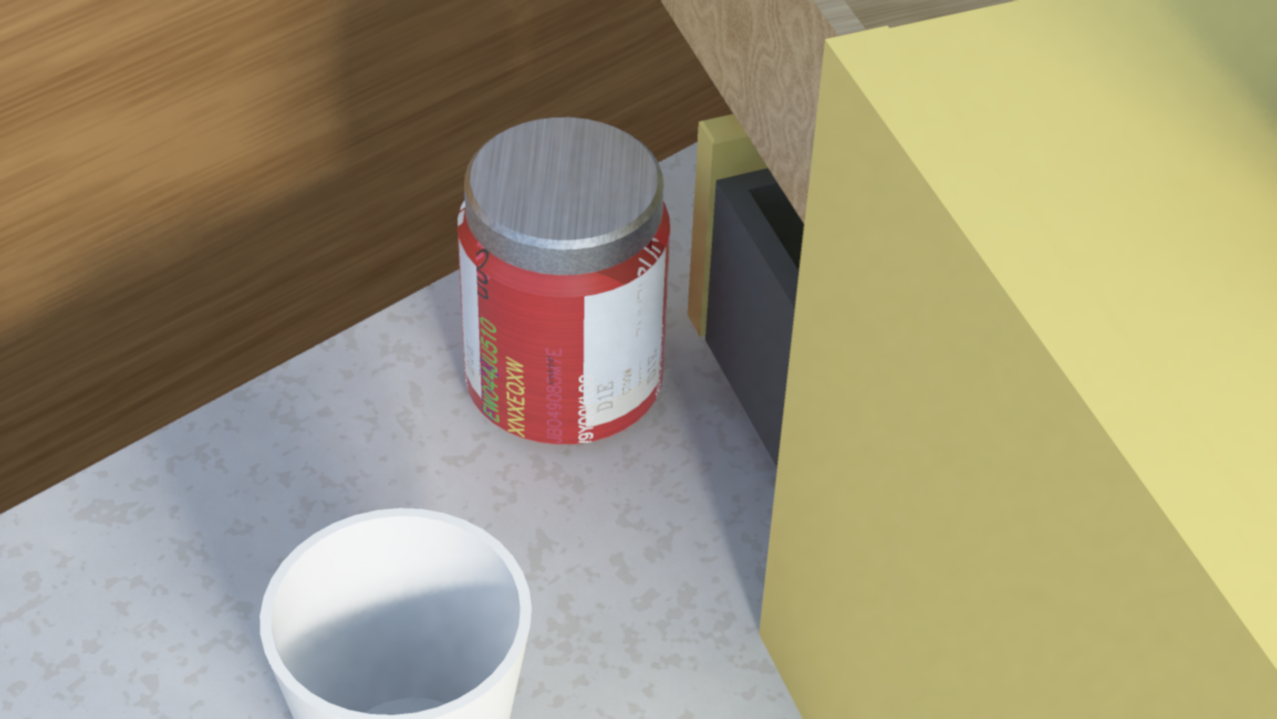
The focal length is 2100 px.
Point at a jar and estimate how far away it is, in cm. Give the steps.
Pixel: (564, 280)
Endpoints: (564, 118), (564, 443)
Span in the image = 443 - 118 = 325 px
True span ≈ 11.0 cm
Distance from the camera = focal length · true span / span in the image = 2100 · 11.0 / 325 = 71.1 cm
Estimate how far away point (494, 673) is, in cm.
56.2
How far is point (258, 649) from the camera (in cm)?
66.1
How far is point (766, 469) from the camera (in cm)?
71.9
